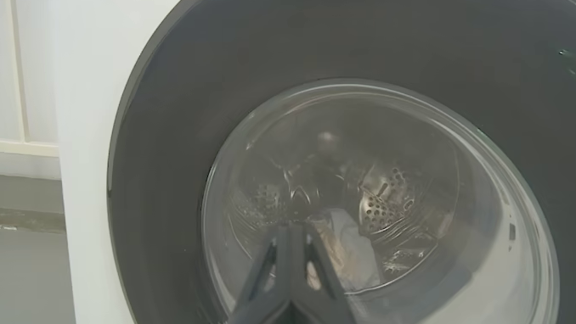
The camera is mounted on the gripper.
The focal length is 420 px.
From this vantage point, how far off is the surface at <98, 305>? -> 43.7 centimetres
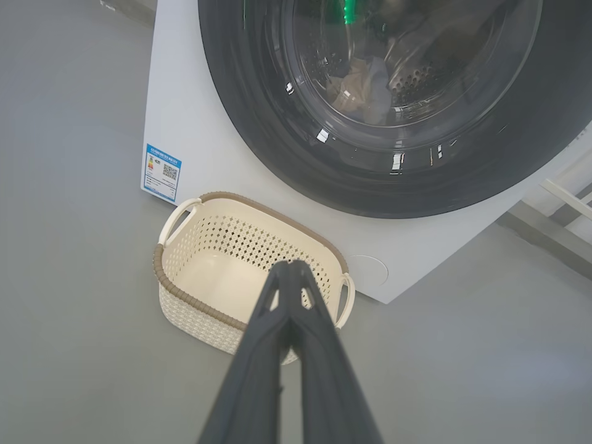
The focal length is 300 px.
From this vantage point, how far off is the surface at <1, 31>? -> 68.3 centimetres
